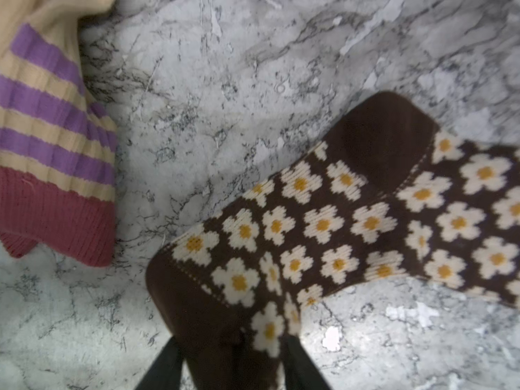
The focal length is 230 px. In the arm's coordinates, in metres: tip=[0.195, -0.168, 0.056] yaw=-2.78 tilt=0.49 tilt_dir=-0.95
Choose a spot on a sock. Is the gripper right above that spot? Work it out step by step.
Sock: at (37, 129)
Going straight down, the gripper lands at: (239, 301)
Error right in the image ~ -0.093 m
Error up in the image ~ 0.089 m
Image right, in the arm's axes = (cos(yaw), sin(yaw)) = (cos(-2.78), sin(-2.78)) = (-0.935, -0.354)
Image up, in the arm's axes = (-sin(yaw), cos(yaw)) = (0.354, -0.935)
Move = error right * image right + error up * image up = -0.093 * (-0.935, -0.354) + 0.089 * (0.354, -0.935) = (0.118, -0.050) m
Target = tip + move = (0.195, -0.168) + (0.118, -0.050) = (0.313, -0.218) m
Length of the move = sqrt(0.118**2 + (-0.050)**2) = 0.128 m
Lined up (within 0.02 m)? 0.128 >= 0.02, so no
